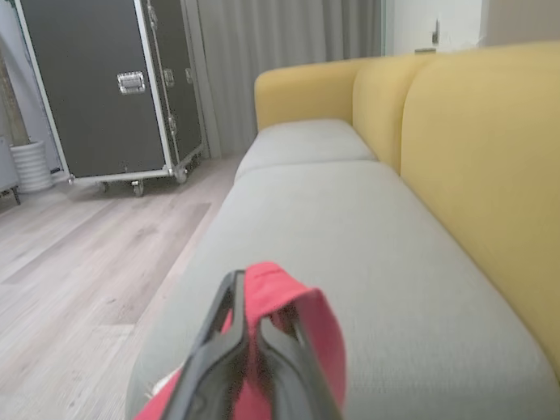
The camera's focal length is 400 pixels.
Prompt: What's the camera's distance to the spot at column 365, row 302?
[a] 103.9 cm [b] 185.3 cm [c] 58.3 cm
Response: [c]

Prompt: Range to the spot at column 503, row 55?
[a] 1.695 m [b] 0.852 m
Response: [b]

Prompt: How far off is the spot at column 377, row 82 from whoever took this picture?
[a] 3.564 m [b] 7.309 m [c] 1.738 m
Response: [c]

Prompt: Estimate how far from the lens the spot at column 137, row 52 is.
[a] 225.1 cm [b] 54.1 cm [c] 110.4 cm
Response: [a]

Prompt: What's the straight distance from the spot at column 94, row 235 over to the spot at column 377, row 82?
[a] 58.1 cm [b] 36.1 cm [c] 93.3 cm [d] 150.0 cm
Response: [d]

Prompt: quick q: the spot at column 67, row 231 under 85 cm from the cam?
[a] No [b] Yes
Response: [a]

